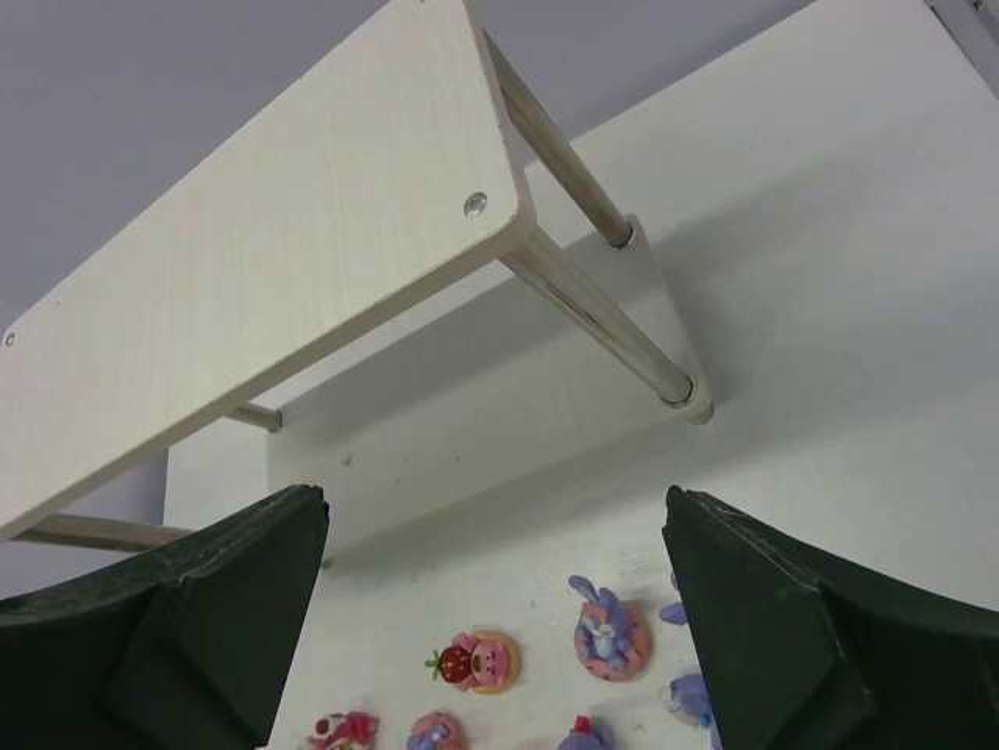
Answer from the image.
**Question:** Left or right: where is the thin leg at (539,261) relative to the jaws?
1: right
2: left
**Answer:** 1: right

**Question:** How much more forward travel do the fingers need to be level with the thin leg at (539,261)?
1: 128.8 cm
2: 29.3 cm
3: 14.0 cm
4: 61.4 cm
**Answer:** 3: 14.0 cm

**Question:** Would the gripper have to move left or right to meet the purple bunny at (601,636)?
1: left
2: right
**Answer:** 2: right

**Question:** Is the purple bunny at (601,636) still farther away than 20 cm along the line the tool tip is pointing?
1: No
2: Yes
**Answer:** 1: No

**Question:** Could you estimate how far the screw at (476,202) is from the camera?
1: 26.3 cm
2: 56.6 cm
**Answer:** 1: 26.3 cm

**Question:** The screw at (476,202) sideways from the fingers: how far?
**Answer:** left: 0.5 cm

